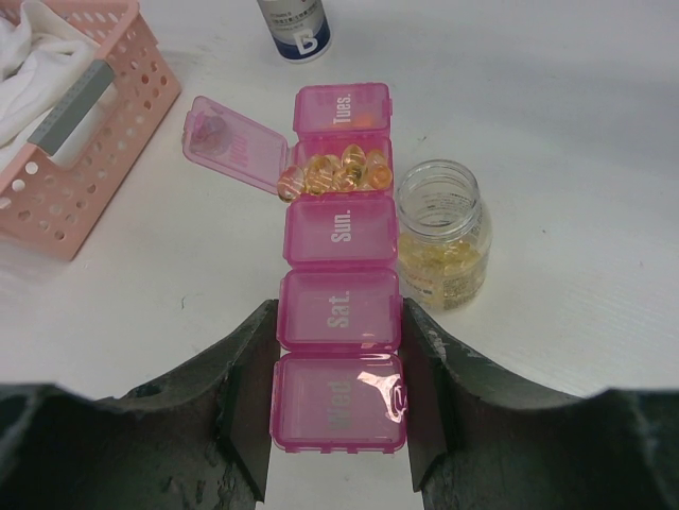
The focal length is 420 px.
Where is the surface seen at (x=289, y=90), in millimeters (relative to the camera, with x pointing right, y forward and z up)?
(-50, 360, 142)

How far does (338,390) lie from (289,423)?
0.02 meters

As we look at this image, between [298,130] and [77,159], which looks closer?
[298,130]

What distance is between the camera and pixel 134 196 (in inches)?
13.62

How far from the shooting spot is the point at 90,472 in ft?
0.14

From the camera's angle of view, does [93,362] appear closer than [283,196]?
No

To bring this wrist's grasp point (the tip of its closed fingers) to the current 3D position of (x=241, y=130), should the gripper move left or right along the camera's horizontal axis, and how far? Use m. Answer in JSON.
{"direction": "left", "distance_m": 0.036}

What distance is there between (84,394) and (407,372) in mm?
255

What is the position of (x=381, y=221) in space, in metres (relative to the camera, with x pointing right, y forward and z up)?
(0.012, 0.144, 0.011)

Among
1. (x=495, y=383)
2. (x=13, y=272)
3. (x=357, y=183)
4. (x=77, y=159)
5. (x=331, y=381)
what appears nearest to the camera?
(x=495, y=383)

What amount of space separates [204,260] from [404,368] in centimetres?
21.6

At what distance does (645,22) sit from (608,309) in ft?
0.76

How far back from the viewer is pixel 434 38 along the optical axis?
34.8cm

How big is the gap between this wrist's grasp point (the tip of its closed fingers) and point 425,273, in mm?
64

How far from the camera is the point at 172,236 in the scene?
318mm

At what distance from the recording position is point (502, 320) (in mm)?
236

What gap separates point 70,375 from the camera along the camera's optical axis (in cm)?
28.5

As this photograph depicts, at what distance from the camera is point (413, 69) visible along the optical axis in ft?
1.11

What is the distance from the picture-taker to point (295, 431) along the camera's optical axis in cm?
11.8

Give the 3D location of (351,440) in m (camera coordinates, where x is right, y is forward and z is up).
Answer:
(0.002, 0.115, -0.052)

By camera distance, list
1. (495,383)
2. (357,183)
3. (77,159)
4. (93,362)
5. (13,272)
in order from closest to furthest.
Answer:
(495,383) < (357,183) < (93,362) < (77,159) < (13,272)

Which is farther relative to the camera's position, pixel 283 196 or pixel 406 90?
pixel 406 90

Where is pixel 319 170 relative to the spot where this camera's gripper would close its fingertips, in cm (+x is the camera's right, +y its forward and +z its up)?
(-0.7, 0.5, 5.0)

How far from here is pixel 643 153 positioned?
0.26m

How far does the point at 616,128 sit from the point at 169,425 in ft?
1.04

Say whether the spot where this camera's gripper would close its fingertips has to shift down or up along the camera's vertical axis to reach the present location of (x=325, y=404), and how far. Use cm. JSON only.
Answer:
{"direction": "down", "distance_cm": 2.4}

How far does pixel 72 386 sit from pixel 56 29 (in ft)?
1.01
